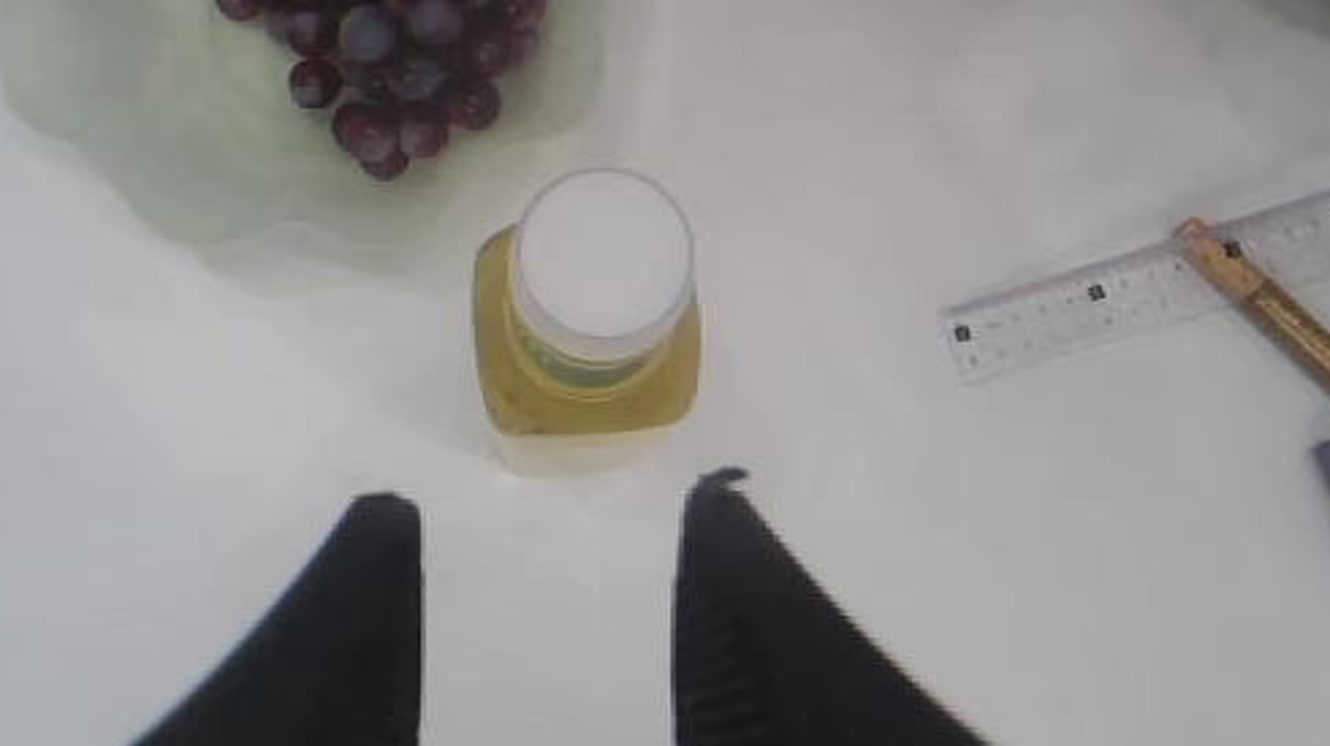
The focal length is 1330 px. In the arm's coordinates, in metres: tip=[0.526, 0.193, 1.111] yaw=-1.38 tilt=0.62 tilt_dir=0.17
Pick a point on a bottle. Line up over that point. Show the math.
Bottle: pixel (595, 307)
Where the gripper would land: (514, 587)
Error right in the picture ≈ 0.014 m
Error up in the picture ≈ 0.057 m
Picture right, in the arm's axes = (cos(yaw), sin(yaw)) = (cos(-1.38), sin(-1.38)) = (0.190, -0.982)
Picture up, in the arm's axes = (-sin(yaw), cos(yaw)) = (0.982, 0.190)
Move = error right · picture right + error up · picture up = 0.014 · (0.190, -0.982) + 0.057 · (0.982, 0.190) = (0.059, -0.003) m
New position = tip + move = (0.526, 0.193) + (0.059, -0.003) = (0.585, 0.190) m
Distance to move = √(0.059² + (-0.003)²) = 0.059 m
Already lined up (within 0.02 m)? 0.059 ≥ 0.02, so no
